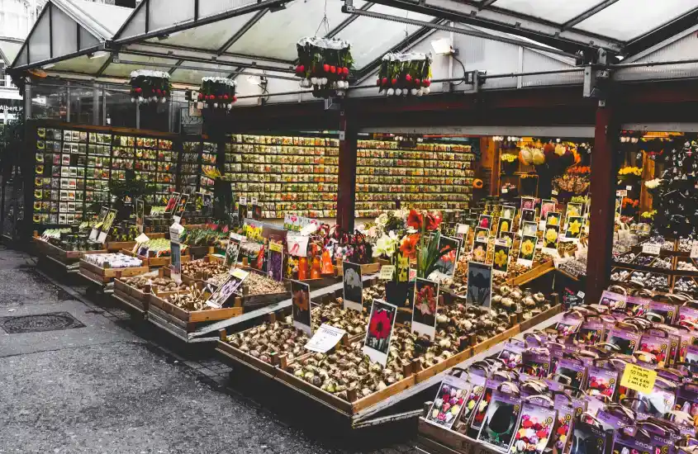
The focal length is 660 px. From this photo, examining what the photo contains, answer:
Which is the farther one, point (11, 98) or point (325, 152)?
point (11, 98)

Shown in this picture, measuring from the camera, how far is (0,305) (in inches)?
368

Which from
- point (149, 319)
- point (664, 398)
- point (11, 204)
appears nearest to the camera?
point (664, 398)

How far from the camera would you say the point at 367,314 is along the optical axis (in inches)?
253

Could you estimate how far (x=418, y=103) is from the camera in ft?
32.6

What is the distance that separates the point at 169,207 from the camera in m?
12.5

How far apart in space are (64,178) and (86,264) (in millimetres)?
5166

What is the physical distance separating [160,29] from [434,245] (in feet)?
16.2

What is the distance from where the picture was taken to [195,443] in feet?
16.3

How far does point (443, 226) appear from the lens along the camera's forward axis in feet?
36.8

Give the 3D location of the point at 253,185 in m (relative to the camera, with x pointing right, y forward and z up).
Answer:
(-2.24, 15.32, 0.97)

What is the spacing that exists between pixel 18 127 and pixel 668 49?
13.0 metres

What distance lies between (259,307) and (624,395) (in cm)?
426

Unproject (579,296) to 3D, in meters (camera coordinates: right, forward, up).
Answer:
(2.66, 7.56, -0.80)

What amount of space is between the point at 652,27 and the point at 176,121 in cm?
1175

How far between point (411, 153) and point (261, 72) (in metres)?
4.33

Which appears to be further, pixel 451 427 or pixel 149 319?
pixel 149 319

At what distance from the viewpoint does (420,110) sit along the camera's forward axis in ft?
32.5

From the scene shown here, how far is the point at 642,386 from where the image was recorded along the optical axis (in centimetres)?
365

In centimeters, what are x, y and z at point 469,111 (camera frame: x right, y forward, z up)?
(172, 934, 164)

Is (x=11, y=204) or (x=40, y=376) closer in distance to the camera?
(x=40, y=376)

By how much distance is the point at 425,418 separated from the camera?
408cm

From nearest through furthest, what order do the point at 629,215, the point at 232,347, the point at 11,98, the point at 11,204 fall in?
the point at 232,347 → the point at 629,215 → the point at 11,204 → the point at 11,98
